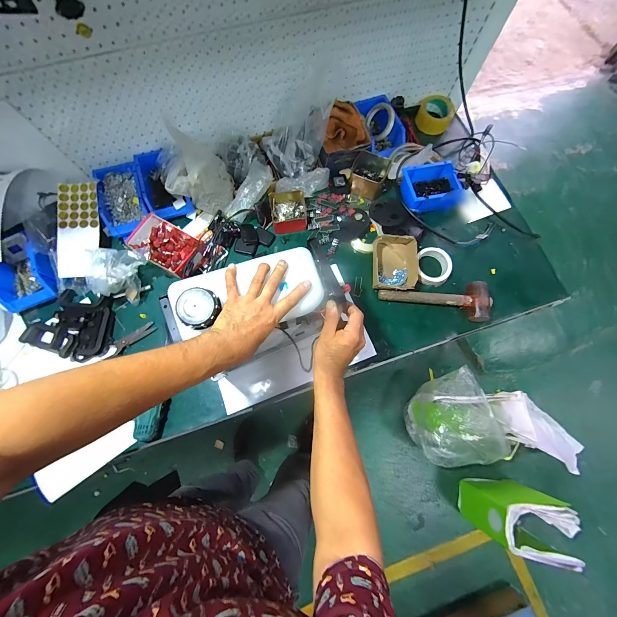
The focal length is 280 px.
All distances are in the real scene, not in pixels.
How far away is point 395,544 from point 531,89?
265.9cm

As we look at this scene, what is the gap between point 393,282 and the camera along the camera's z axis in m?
0.751

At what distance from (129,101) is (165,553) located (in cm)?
88.2

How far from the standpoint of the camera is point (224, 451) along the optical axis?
1.296 m

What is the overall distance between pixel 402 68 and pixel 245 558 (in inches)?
45.81

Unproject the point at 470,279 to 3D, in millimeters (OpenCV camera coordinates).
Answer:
(443, -80, 762)

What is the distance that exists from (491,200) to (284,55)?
681mm

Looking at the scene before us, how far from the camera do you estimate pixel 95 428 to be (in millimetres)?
276

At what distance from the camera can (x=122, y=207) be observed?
77.5 cm

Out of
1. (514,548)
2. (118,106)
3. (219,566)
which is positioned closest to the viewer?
(219,566)

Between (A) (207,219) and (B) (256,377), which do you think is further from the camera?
(A) (207,219)

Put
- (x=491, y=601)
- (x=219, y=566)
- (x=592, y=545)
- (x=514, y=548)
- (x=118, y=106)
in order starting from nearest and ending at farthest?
(x=219, y=566) → (x=118, y=106) → (x=514, y=548) → (x=491, y=601) → (x=592, y=545)

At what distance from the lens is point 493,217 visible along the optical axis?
0.817 metres

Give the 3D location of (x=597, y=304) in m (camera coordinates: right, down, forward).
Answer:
(1.471, -0.020, 1.420)

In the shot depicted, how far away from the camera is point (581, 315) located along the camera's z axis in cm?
145.5

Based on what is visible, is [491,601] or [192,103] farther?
[491,601]

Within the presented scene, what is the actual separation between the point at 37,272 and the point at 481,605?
1915 millimetres

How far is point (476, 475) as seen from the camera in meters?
1.282

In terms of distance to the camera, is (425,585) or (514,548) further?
(425,585)

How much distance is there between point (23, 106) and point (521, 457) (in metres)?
2.180

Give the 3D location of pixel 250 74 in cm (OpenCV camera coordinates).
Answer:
(-14.2, -57.5, 68.5)

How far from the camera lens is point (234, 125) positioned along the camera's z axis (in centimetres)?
79.3

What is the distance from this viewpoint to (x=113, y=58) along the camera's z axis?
577 mm
